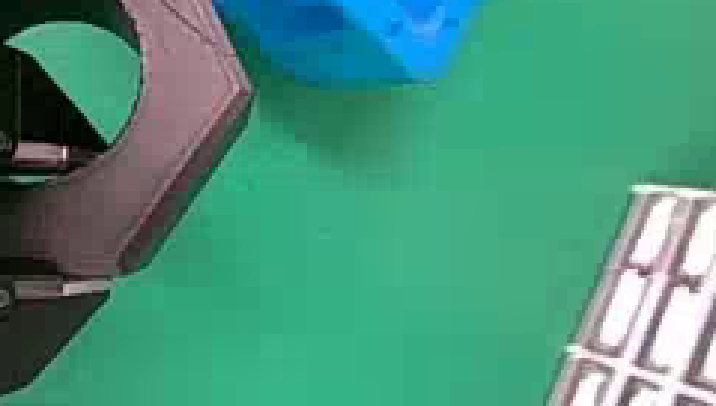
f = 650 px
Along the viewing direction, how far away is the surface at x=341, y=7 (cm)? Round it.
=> 26 cm
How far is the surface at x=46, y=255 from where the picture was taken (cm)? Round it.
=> 14 cm
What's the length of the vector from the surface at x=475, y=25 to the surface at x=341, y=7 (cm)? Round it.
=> 20 cm
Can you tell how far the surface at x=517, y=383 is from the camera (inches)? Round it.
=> 20 in
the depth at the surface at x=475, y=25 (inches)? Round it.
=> 17 in
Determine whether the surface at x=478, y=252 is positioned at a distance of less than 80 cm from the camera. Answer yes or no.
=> yes
